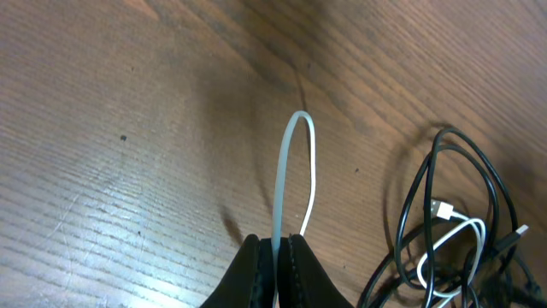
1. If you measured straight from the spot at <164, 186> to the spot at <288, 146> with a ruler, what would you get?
Approximately 9.1 cm.
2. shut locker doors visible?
No.
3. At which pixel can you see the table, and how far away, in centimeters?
<102, 128>, 17.4 cm
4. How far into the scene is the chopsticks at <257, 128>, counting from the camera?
I can't tell, because I don't see any chopsticks.
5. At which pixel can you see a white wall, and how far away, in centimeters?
I can't tell, because I don't see any white wall.
